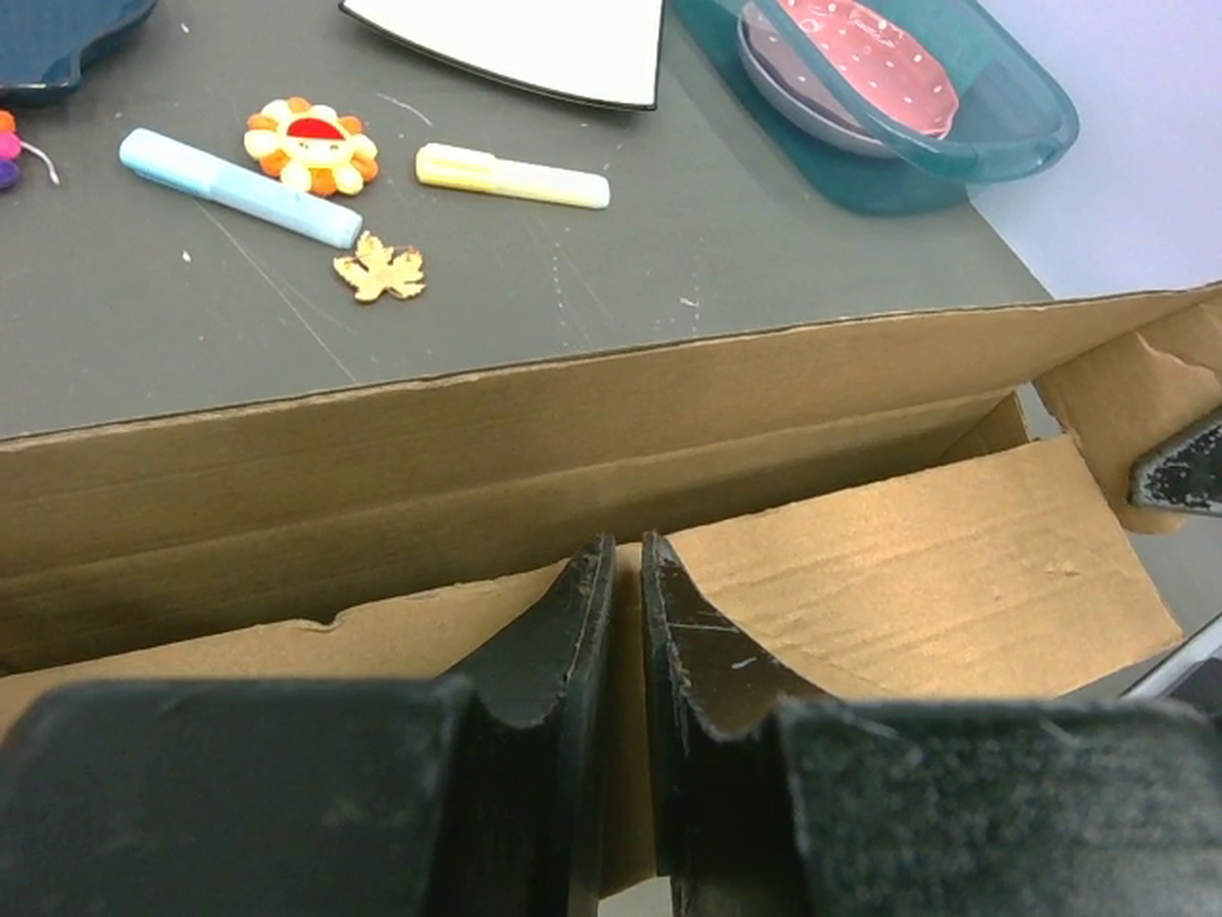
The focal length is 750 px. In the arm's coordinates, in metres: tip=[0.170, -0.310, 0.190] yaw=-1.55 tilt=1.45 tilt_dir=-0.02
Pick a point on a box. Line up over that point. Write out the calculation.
Box: at (944, 554)
Going straight down, the gripper lands at: (482, 746)
Offset right in the picture ~ 0.079 m
Offset up in the picture ~ 0.012 m
Picture right, in the arm's axes = (cos(yaw), sin(yaw)) = (cos(-1.55), sin(-1.55)) = (0.021, -1.000)
Picture up, in the arm's axes = (-sin(yaw), cos(yaw)) = (1.000, 0.021)
Move = offset right * picture right + offset up * picture up = 0.079 * (0.021, -1.000) + 0.012 * (1.000, 0.021) = (0.014, -0.079) m
Target = tip + move = (0.170, -0.310) + (0.014, -0.079) = (0.184, -0.389) m
Length of the move = sqrt(0.014**2 + (-0.079)**2) = 0.080 m
Lined up before moving (within 0.02 m)? 0.080 >= 0.02, so no
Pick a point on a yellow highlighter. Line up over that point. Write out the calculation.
Yellow highlighter: at (447, 167)
Going straight down, the gripper lands at: (482, 746)
Offset right in the picture ~ -0.058 m
Offset up in the picture ~ 0.316 m
Picture right, in the arm's axes = (cos(yaw), sin(yaw)) = (cos(-1.55), sin(-1.55)) = (0.021, -1.000)
Picture up, in the arm's axes = (-sin(yaw), cos(yaw)) = (1.000, 0.021)
Move = offset right * picture right + offset up * picture up = -0.058 * (0.021, -1.000) + 0.316 * (1.000, 0.021) = (0.315, 0.065) m
Target = tip + move = (0.170, -0.310) + (0.315, 0.065) = (0.485, -0.245) m
Length of the move = sqrt(0.315**2 + 0.065**2) = 0.322 m
Lined up before moving (within 0.02 m)? 0.322 >= 0.02, so no
